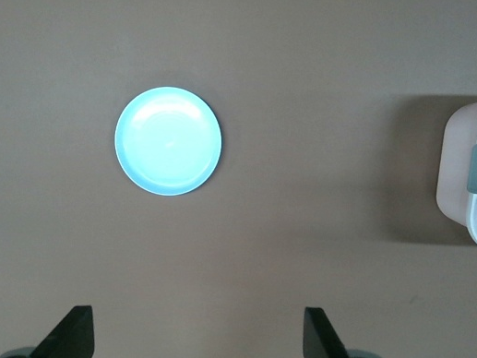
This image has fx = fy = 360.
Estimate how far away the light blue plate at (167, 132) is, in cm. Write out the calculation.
Real span ~ 18.4 cm
Edges: (167, 87), (167, 195)
Apparent span = 195 - 87 = 108 px
Distance from the camera = focal length * real span / apparent span = 360 * 18.4 / 108 = 61.3 cm
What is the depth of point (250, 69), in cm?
60.3
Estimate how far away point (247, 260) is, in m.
0.657
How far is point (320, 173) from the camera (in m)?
0.625
